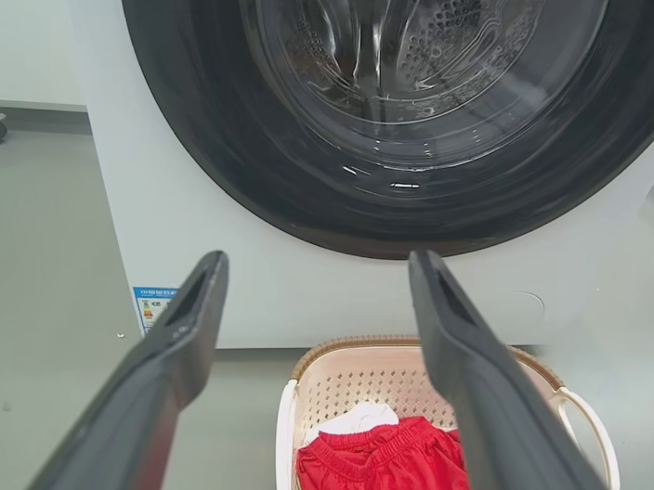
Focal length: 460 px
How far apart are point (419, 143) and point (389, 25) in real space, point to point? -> 120 millimetres
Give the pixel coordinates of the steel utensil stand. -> Steel utensil stand not found
